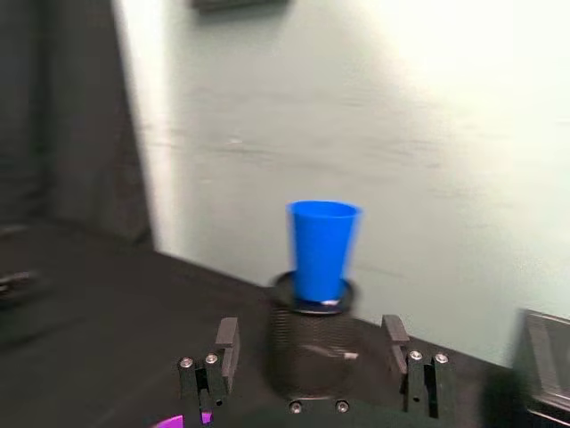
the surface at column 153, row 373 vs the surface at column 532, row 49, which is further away surface at column 532, row 49
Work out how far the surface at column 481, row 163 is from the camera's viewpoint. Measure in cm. 57.8
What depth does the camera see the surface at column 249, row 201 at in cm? 86.3
